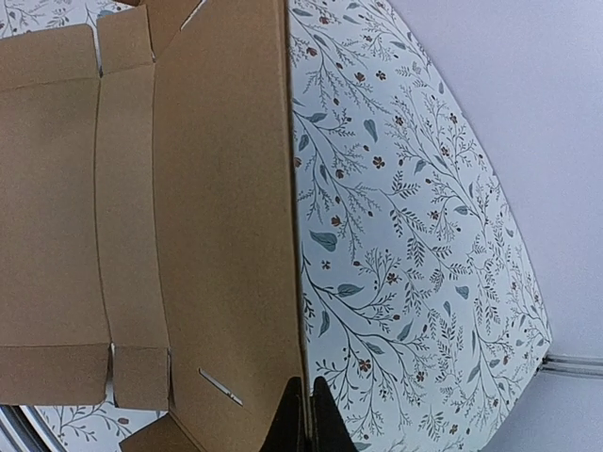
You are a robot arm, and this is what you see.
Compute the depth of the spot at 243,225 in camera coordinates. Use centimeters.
14.0 cm
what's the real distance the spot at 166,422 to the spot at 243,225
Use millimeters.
215 mm
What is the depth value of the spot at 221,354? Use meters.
0.170 m
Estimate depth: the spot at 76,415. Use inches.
8.5 in
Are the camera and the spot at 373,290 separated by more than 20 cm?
yes
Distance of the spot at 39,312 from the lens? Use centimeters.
22.0 cm
